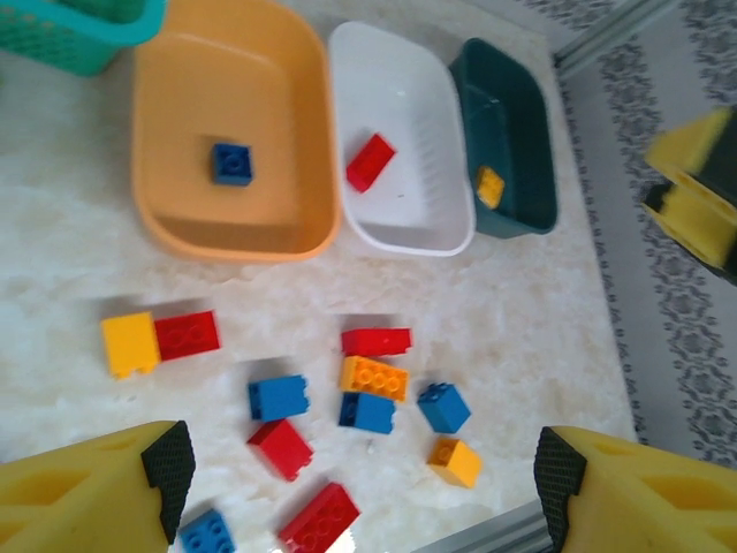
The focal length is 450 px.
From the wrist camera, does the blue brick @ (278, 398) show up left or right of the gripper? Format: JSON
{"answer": "left"}

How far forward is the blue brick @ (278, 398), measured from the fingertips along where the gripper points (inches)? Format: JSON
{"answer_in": 8.5}

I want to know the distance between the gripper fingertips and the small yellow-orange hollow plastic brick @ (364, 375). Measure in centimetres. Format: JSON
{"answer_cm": 33.6}

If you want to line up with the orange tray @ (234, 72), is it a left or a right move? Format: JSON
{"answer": "left"}

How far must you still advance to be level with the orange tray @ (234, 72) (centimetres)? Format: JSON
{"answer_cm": 41.5}

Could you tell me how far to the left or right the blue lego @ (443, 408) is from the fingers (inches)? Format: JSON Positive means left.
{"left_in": -3.1}

